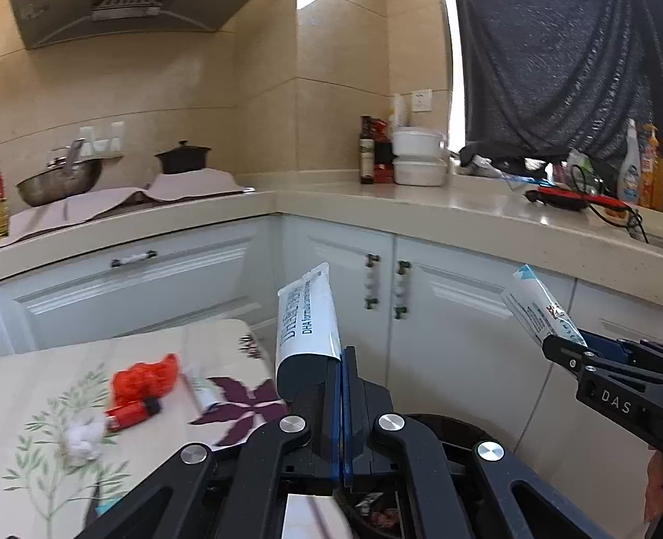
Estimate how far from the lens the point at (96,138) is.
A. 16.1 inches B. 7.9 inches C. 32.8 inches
C
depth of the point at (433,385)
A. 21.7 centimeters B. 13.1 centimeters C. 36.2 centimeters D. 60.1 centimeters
D
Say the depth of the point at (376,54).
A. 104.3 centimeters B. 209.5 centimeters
A
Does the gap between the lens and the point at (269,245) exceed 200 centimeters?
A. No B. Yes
A
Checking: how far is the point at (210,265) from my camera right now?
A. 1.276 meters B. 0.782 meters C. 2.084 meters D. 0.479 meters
B
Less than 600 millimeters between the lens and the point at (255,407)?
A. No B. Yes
B
